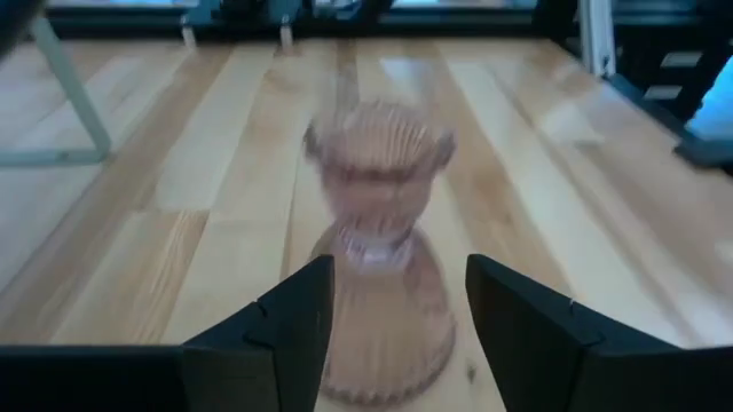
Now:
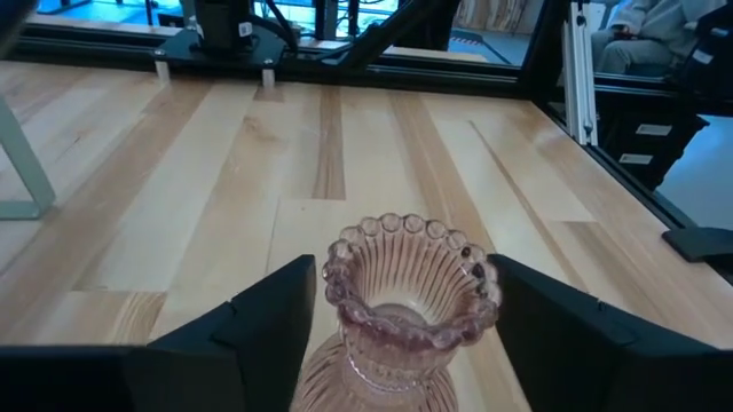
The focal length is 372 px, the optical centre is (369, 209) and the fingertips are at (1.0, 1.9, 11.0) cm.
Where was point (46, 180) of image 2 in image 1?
[104, 129]
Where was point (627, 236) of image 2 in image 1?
[637, 152]
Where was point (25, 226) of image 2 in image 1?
[90, 168]
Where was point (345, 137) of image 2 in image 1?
[361, 83]
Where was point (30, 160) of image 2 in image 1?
[90, 111]
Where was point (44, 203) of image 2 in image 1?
[103, 149]
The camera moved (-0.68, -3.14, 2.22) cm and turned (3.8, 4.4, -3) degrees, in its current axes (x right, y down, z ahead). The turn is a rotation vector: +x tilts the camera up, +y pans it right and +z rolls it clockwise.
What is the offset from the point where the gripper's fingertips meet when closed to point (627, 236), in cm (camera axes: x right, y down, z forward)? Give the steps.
Match in image 1: (637, 152)
Lens distortion: small
Without the rotation = (637, 152) rotated by (-3.8, -4.4, 3) degrees = (596, 192)
Disparity in y = 192 - 236 = -44 px
Pixels from centre = 192 - 209 = -17 px
Depth = (focal length * move down - pixels from centre * move ahead) / disparity = (372 * (-3.14) - (-17) * 2.22) / (-44) = (-1168.08 - (-37.74)) / (-44) = -1130.34 / (-44) = 25.7 cm
Right of the camera: about 18.0 cm
Down from the camera: about 1.9 cm
Offset = (right, down, depth) - fingertips = (18.0, 1.9, 25.7) - (1.0, 1.9, 11.0) = (17.0, 0.0, 14.7) cm
Would closing now pinch that exact spot? no
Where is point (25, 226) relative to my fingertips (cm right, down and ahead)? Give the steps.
Match in image 1: (90, 168)
Lens distortion: small
Without the rotation = (90, 168) rotated by (-3.8, -4.4, 3) degrees = (47, 175)
Disparity in y = 175 - 226 = -51 px
Pixels from centre = 175 - 209 = -34 px
Depth = (focal length * move down - pixels from centre * move ahead) / disparity = (372 * (-3.14) - (-34) * 2.22) / (-51) = (-1168.08 - (-75.48)) / (-51) = -1092.6 / (-51) = 21.4 cm
Right of the camera: about -20.0 cm
Down from the camera: about 1.0 cm
Offset = (right, down, depth) - fingertips = (-20.0, 1.0, 21.4) - (1.0, 1.9, 11.0) = (-21.0, -0.9, 10.4) cm
Would closing now pinch that exact spot? no
